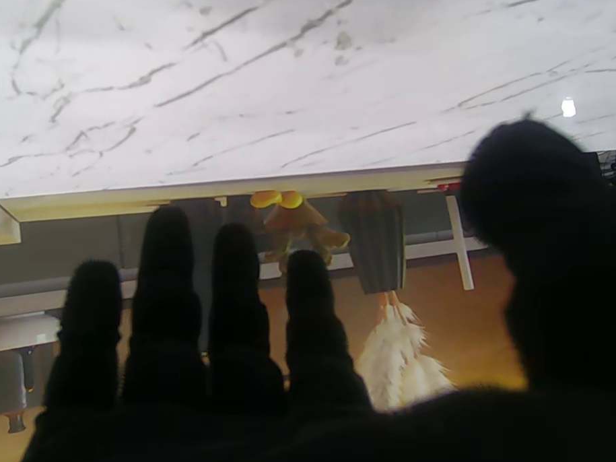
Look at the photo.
How far away does pixel (x=69, y=19) sit from the point where this was shot?

12.8 centimetres

Pixel (x=591, y=25) nearer to the lens than pixel (x=48, y=166)? (Y/N)

Y

How long would a straight line from pixel (x=138, y=234) to pixel (x=69, y=19) be?

47.1 centimetres

Say the depth of pixel (x=138, y=234).

55.4 centimetres

Depth estimate for pixel (x=435, y=192), please.

76.0 centimetres

